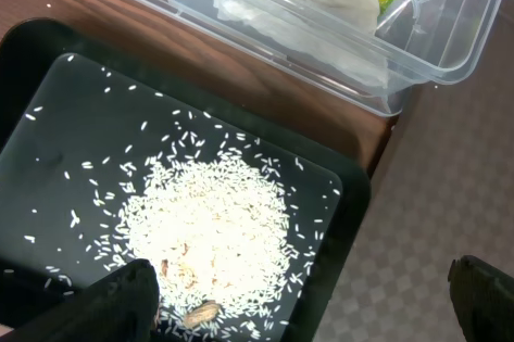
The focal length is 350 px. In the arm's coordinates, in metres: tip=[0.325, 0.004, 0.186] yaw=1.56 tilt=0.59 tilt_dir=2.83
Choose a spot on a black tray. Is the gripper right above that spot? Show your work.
Black tray: pixel (49, 59)
Going straight down, the gripper lands at: (252, 218)
Offset right in the picture ~ -0.156 m
Offset up in the picture ~ 0.119 m
Picture right, in the arm's axes = (cos(yaw), sin(yaw)) = (cos(1.56), sin(1.56)) = (0.011, 1.000)
Picture up, in the arm's axes = (-sin(yaw), cos(yaw)) = (-1.000, 0.011)
Move = offset right * picture right + offset up * picture up = -0.156 * (0.011, 1.000) + 0.119 * (-1.000, 0.011) = (-0.121, -0.155) m
New position = tip + move = (0.325, 0.004) + (-0.121, -0.155) = (0.204, -0.151) m
Distance to move = sqrt((-0.121)**2 + (-0.155)**2) = 0.197 m
Lined up (within 0.02 m)? 0.197 >= 0.02, so no
